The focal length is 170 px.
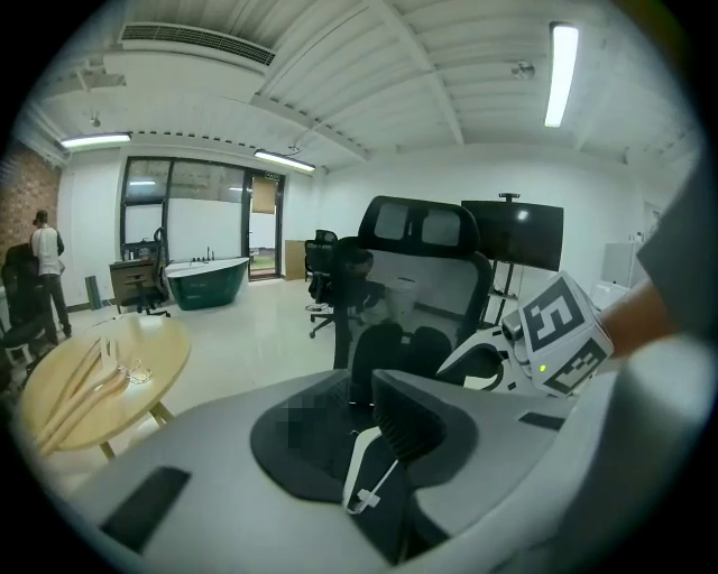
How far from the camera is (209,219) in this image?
3.998 metres

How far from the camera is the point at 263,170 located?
15.890 feet

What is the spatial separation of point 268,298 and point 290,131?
4.275 m

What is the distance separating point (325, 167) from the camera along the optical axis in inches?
221.81

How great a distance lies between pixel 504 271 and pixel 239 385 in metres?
4.383

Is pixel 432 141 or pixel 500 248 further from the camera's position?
pixel 432 141

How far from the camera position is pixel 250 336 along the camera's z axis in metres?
2.241

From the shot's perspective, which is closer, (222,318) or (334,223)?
(222,318)

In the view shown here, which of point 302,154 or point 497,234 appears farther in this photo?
point 302,154

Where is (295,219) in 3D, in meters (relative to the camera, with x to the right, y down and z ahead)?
(-2.466, -2.290, 5.828)

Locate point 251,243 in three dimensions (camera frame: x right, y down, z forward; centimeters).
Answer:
(-381.6, -129.2, 520.2)

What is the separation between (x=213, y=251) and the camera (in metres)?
4.284

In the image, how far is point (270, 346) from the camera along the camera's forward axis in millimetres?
2105

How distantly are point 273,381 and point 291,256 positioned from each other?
4792 mm

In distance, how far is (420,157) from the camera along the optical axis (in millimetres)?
3651

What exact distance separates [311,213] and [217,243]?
344.7 cm

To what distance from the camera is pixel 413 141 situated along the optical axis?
11.789 ft

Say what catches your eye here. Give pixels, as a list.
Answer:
- hangers (80, 382)
